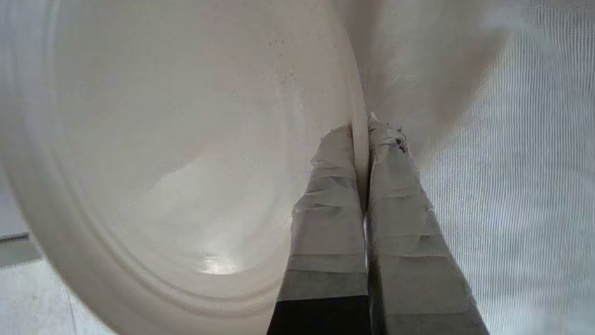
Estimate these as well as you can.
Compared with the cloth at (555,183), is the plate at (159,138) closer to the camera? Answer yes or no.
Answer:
no
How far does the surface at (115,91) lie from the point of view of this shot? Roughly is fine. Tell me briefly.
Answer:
The surface at (115,91) sits about 196 mm away.
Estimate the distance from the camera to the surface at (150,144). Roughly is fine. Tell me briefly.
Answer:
Approximately 198 mm.
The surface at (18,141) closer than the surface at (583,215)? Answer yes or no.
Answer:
no
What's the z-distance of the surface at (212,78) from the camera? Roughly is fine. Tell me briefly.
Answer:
Somewhere near 179 mm.
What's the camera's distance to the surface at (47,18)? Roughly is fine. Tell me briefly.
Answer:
It's about 189 mm away.
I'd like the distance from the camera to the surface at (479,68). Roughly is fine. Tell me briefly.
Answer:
That's 128 mm.
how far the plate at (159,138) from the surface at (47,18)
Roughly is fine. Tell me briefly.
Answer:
Close to 71 mm.
